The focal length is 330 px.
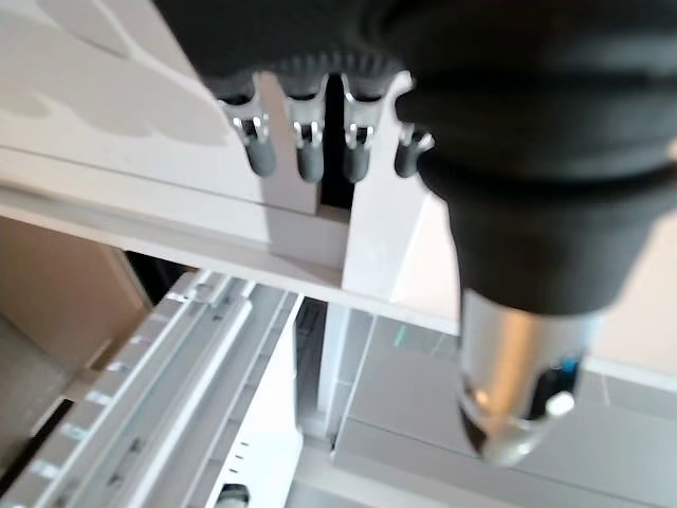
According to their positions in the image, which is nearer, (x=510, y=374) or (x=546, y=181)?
(x=546, y=181)

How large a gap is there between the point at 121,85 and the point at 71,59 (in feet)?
0.112

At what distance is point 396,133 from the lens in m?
0.174

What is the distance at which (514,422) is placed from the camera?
0.251ft

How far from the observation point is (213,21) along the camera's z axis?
6.1 cm

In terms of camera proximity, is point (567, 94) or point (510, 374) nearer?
point (567, 94)

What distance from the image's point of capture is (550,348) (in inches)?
2.50

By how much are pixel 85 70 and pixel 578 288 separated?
11.77 inches

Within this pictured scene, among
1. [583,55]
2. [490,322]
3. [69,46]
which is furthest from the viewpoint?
[69,46]

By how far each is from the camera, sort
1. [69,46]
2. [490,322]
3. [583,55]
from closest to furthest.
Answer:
[583,55]
[490,322]
[69,46]

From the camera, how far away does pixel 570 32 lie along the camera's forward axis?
0.040 m

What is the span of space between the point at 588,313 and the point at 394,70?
0.063 meters

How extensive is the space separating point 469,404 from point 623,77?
72 millimetres

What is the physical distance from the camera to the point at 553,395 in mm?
70

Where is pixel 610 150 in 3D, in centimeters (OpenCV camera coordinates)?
(3.6, -1.7, 4.5)

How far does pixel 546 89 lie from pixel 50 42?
29.9 cm

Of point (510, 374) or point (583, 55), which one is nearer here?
point (583, 55)

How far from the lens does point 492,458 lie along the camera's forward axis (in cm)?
8.9

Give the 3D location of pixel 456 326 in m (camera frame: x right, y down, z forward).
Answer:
(0.091, 0.044, 0.273)

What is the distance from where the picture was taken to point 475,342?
7.2 cm

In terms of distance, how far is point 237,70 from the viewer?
7.1cm

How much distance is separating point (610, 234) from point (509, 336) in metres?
0.025

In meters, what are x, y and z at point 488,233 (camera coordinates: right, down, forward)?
(0.024, -0.007, 0.057)
